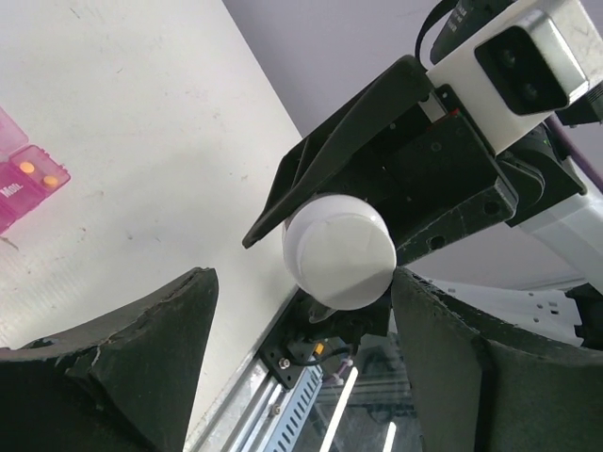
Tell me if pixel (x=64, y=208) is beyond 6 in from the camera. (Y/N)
Y
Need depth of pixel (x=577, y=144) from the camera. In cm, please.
53.7 cm
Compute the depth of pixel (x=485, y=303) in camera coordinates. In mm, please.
408 mm
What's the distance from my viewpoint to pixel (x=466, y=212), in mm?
195 mm
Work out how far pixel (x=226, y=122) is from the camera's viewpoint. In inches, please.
20.8 in
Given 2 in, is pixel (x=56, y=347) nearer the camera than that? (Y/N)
N
